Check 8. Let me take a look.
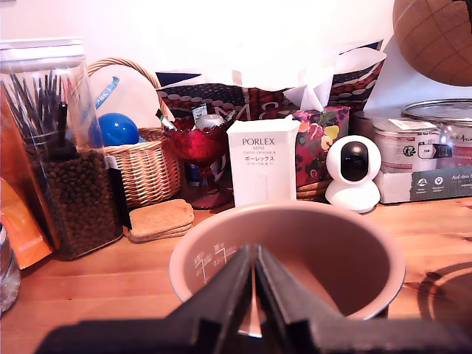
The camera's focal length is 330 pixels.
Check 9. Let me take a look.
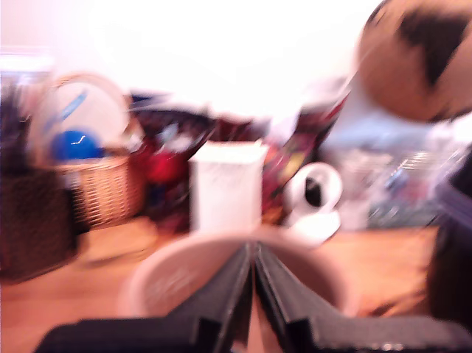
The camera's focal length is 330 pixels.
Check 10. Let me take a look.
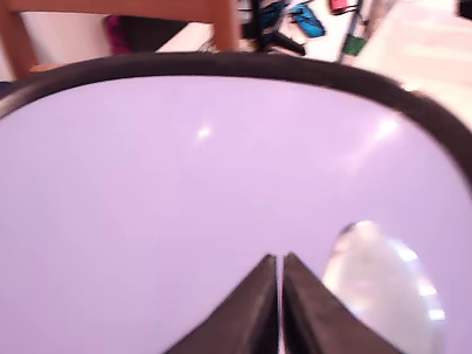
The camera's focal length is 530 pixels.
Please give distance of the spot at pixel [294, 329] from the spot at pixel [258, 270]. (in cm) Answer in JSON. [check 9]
{"value_cm": 4.3}

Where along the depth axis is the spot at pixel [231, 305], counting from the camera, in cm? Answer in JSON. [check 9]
{"value_cm": 8.6}

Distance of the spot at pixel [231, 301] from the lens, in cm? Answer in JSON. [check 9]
{"value_cm": 8.7}

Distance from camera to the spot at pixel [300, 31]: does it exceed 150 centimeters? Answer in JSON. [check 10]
{"value": false}

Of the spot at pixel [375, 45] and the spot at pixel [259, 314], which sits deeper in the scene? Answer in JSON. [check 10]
{"value": "spot at pixel [375, 45]"}

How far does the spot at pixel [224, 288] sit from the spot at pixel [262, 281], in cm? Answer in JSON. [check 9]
{"value_cm": 1.4}

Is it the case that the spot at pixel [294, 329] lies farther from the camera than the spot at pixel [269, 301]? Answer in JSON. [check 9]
{"value": false}

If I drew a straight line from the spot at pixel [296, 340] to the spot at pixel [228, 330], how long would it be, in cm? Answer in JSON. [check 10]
{"value_cm": 1.9}

